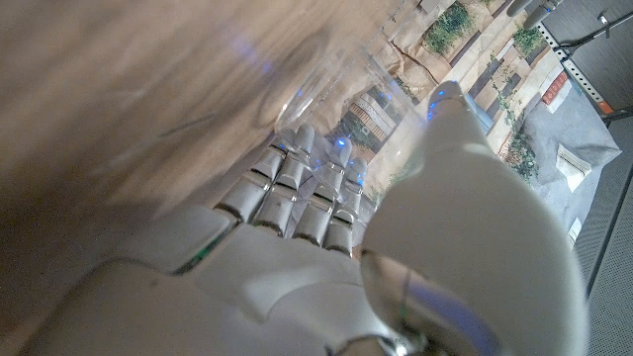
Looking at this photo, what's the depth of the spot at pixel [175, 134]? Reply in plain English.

Maybe 0.067 m.

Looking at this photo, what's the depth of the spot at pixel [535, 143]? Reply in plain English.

Maybe 0.683 m.

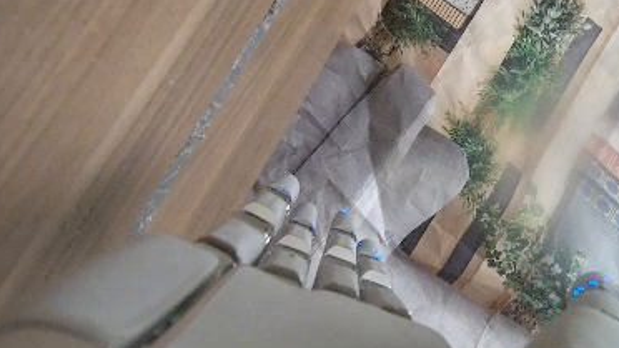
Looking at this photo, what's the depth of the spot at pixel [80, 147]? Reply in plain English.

Maybe 0.177 m.

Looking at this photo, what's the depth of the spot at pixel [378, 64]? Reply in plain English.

Maybe 0.557 m.

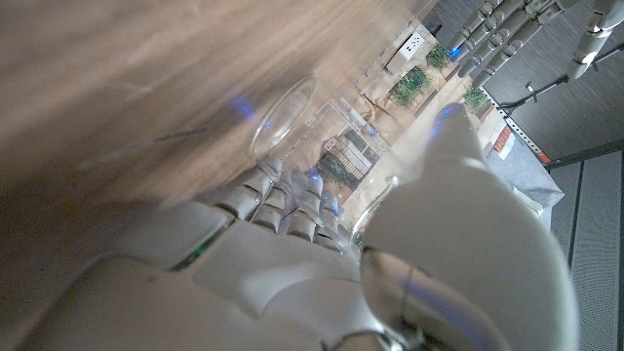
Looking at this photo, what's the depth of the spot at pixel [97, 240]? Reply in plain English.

Maybe 0.069 m.

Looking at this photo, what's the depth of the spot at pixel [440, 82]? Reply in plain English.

Maybe 0.825 m.

